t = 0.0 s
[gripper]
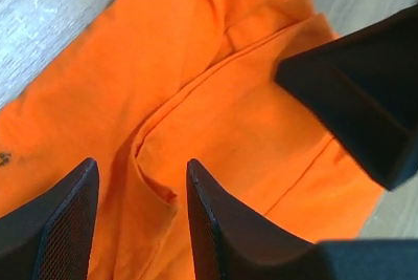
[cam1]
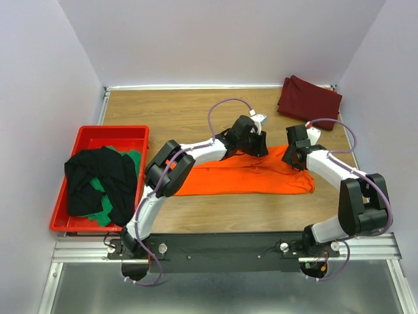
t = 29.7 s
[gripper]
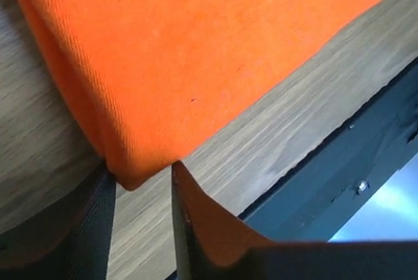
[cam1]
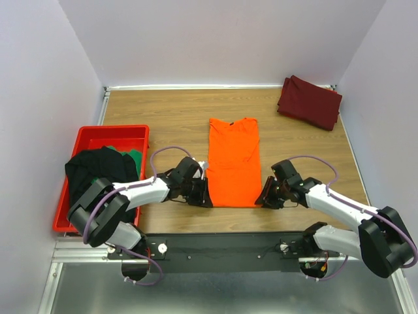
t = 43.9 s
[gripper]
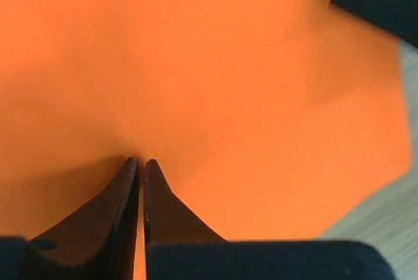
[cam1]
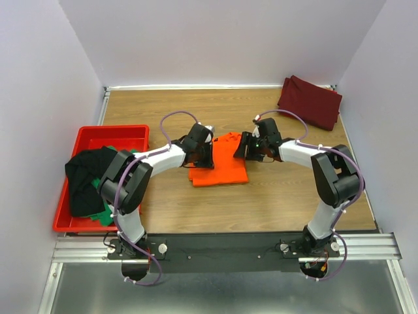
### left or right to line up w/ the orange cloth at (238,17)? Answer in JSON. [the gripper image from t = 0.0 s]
{"estimate": "right"}

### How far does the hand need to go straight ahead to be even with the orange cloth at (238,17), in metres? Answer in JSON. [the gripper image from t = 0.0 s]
{"estimate_m": 0.092}

